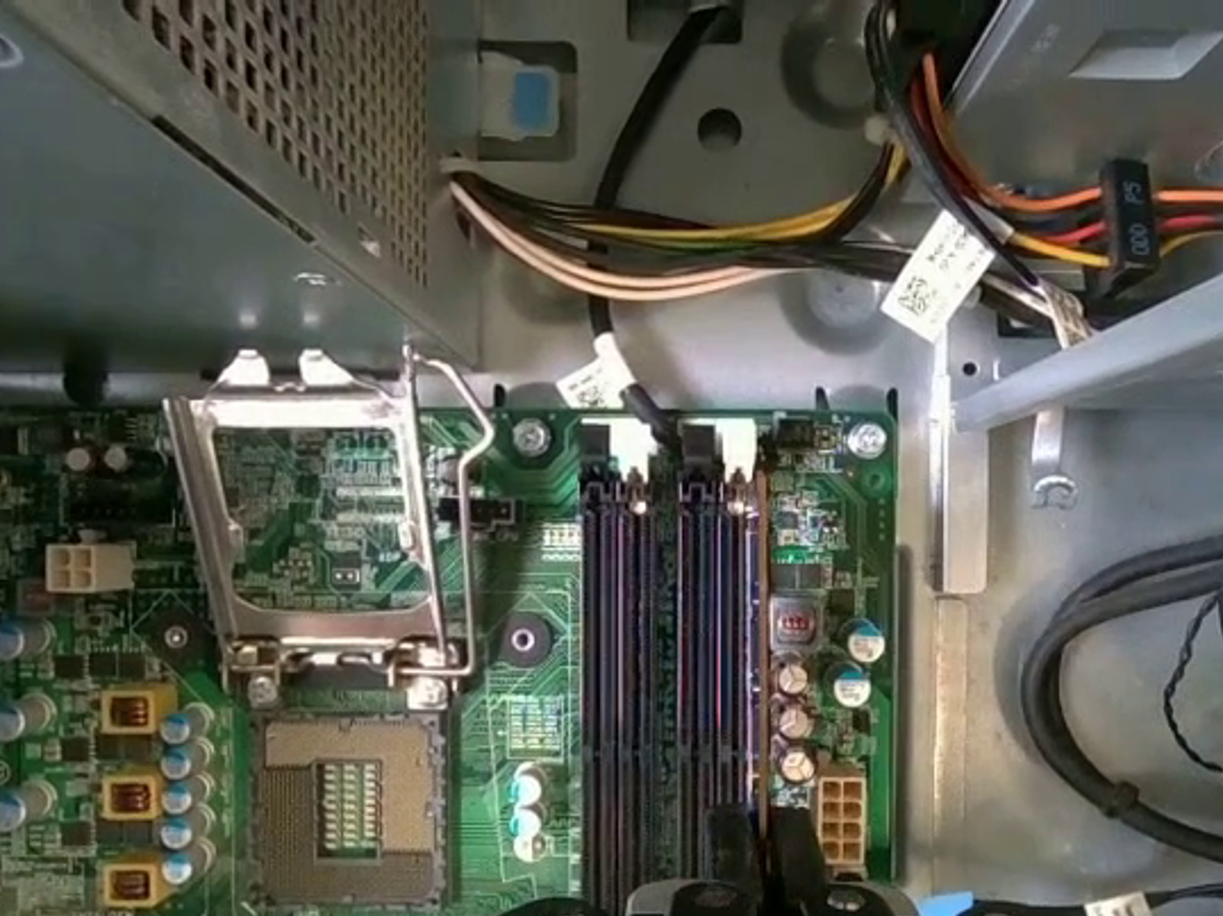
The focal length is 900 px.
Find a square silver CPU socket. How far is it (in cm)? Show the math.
Position in the image: (346, 805)
Endpoints: (255, 810), (444, 810)
Span in the image = 444 - 255 = 189 px
Physical span ≈ 4.0 cm
Depth = focal length · physical span / span in the image = 900 · 4.0 / 189 = 19.0 cm
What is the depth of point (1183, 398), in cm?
17.9
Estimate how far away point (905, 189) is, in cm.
19.0
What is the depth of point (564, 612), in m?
0.193
